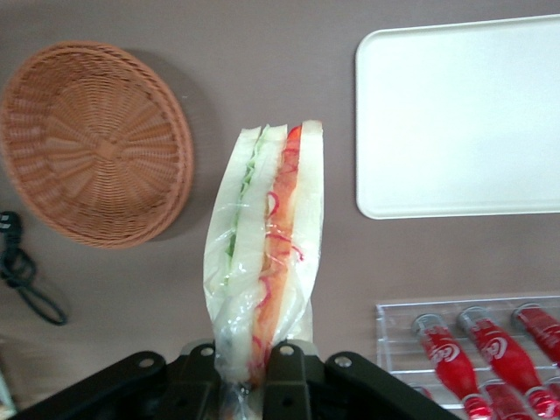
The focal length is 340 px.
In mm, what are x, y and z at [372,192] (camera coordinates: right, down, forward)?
(138, -33, 520)

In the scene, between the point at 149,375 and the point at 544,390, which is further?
the point at 544,390

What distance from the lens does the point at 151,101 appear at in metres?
0.497

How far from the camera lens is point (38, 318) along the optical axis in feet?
2.103

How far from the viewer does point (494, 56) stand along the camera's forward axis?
459 millimetres

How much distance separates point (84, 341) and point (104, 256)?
19.2 centimetres

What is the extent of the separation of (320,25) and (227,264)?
0.437m

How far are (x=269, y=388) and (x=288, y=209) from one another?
0.080 meters

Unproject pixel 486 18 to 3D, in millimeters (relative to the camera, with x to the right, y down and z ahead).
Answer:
(272, -260, 449)

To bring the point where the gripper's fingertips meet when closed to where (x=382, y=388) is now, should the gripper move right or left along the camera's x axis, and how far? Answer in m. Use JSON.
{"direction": "right", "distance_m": 0.041}

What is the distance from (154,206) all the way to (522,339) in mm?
642

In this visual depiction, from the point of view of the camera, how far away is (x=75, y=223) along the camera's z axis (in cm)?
53.7

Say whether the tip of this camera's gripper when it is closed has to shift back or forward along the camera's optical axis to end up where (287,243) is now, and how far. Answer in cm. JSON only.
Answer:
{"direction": "back", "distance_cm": 2.0}

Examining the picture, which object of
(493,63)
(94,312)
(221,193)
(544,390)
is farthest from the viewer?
(94,312)

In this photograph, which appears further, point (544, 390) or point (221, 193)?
point (544, 390)

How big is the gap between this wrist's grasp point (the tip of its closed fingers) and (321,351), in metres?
0.496

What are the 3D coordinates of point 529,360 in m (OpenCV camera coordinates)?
(0.334, 0.198, 0.456)

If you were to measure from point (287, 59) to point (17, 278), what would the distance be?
599 millimetres

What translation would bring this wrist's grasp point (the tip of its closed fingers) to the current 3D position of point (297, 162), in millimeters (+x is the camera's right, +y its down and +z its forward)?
(20, -79, 9)

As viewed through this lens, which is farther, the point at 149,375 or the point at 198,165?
the point at 198,165

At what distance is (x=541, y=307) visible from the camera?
54.9cm

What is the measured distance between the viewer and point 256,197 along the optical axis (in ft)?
0.521

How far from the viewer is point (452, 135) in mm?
491

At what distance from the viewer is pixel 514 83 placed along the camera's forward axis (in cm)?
46.6

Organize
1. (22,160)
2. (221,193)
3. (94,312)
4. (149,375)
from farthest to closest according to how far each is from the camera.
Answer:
1. (94,312)
2. (22,160)
3. (221,193)
4. (149,375)

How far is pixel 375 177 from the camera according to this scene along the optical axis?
0.513 m

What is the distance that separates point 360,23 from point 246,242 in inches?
17.17
